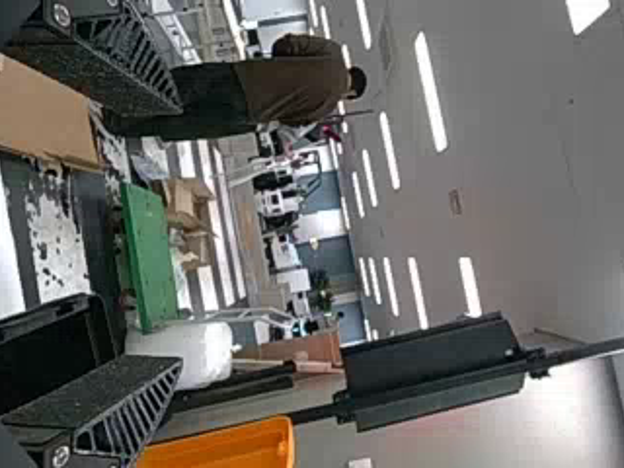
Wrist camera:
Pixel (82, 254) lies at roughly 219.7 cm from the camera.
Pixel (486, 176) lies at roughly 355.1 cm from the camera.
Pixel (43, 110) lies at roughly 198.0 cm from the camera.
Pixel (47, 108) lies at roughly 201.6 cm from the camera.
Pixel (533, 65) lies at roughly 258.7 cm from the camera.
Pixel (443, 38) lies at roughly 394.1 cm from the camera.
